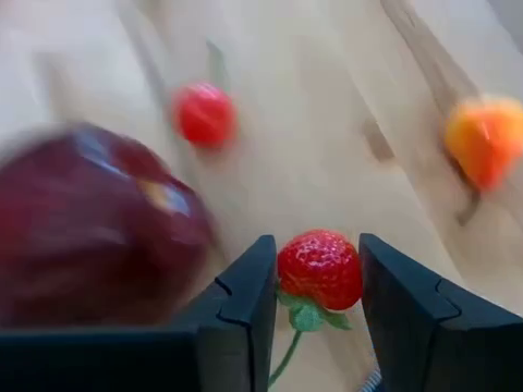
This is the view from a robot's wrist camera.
Prompt: A point further along the ray from the red cherry at 202,105 past the small orange-yellow fruit at 490,126 lies on which side of the small orange-yellow fruit at 490,126, right or left?
[a] right
[b] left
Response: [a] right

Prompt: Coming at the red cherry at 202,105 from the side opposite the small orange-yellow fruit at 490,126: is that the left or right in the camera image?
[a] left
[b] right
Response: [a] left

